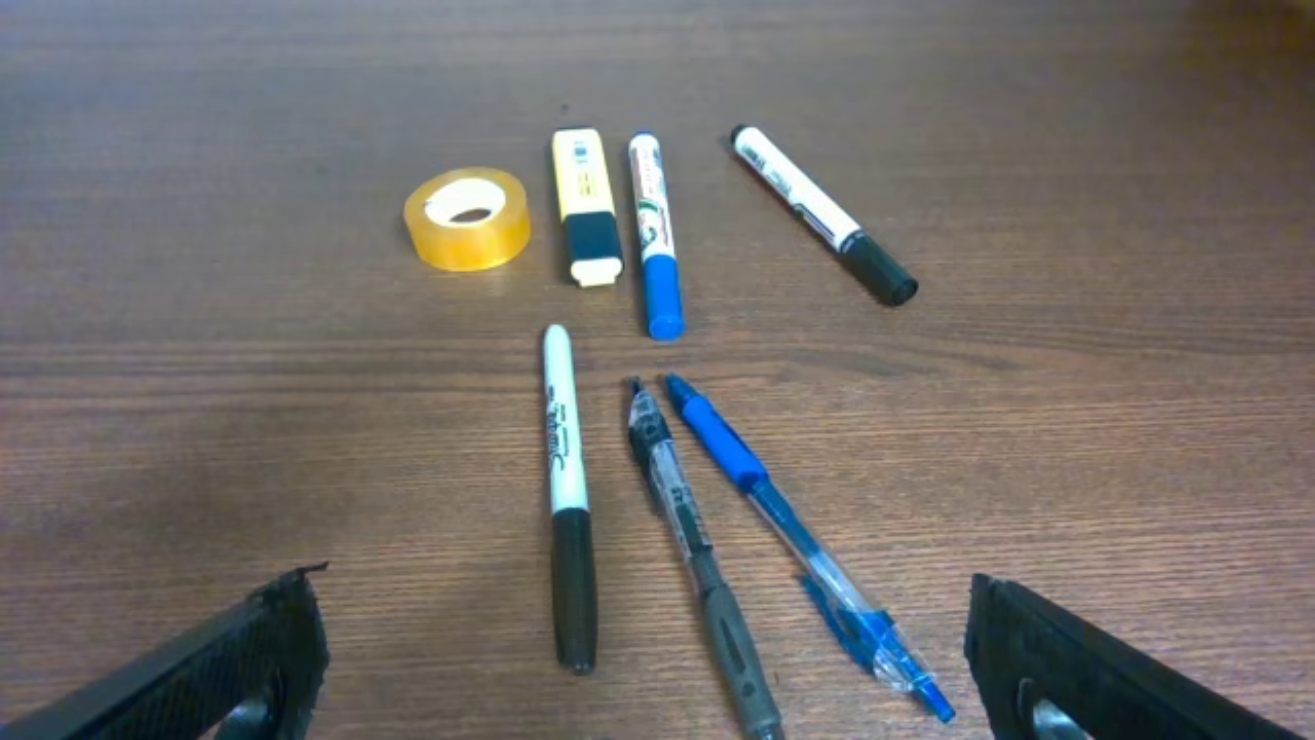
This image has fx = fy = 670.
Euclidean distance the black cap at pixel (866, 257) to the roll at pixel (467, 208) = 18.3 centimeters
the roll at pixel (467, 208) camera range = 30.8 centimeters
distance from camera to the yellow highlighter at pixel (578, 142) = 34.5 centimeters
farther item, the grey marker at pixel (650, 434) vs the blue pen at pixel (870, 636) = The grey marker
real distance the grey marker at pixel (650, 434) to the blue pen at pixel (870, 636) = 9.6 centimeters
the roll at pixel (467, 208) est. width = 5.3 centimeters
